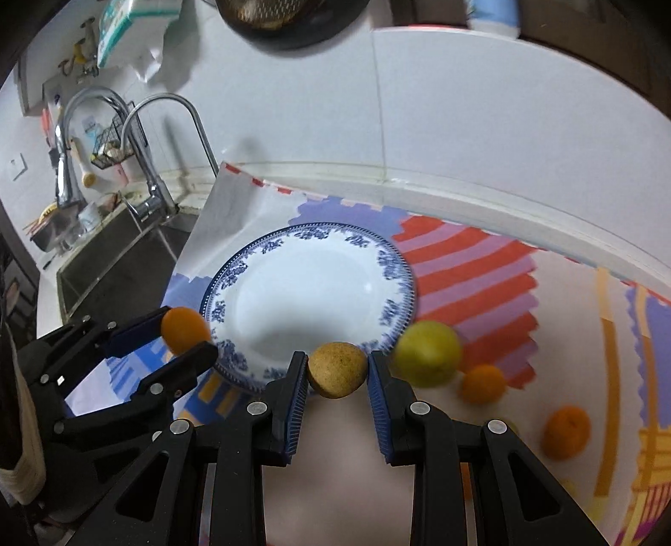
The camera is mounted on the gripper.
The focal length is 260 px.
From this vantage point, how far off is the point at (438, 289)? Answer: 24.3 cm
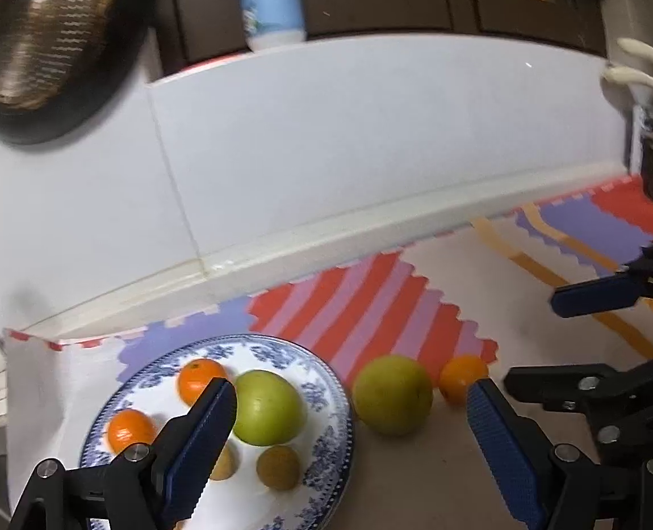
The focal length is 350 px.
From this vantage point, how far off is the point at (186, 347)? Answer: 29.7 cm
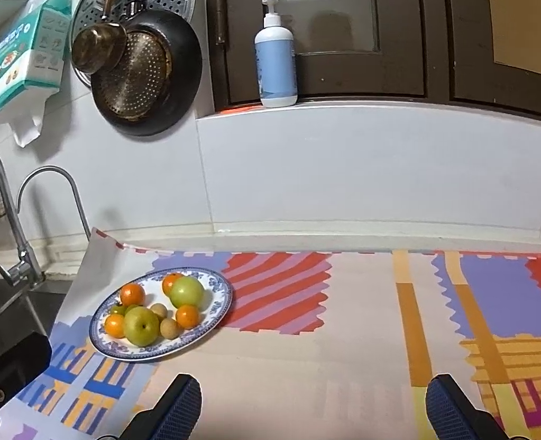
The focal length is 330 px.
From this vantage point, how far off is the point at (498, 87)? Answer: 42.3 cm
